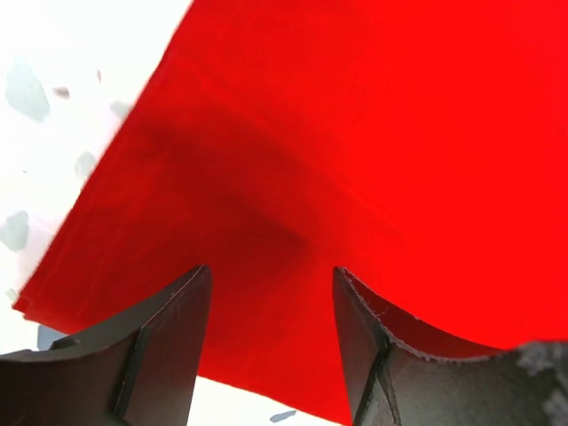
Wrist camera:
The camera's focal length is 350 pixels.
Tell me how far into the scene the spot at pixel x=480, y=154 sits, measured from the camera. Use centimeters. 18.4 cm
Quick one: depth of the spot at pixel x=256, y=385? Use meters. 0.186 m
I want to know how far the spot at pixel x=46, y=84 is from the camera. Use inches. 4.9 in
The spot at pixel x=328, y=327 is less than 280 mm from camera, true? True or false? true
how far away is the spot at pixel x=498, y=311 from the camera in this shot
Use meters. 0.226 m
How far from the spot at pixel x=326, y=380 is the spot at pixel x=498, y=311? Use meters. 0.124 m
